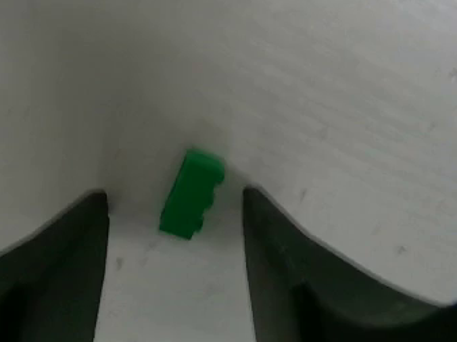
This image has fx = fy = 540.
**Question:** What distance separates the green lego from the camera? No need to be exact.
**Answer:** 14 cm.

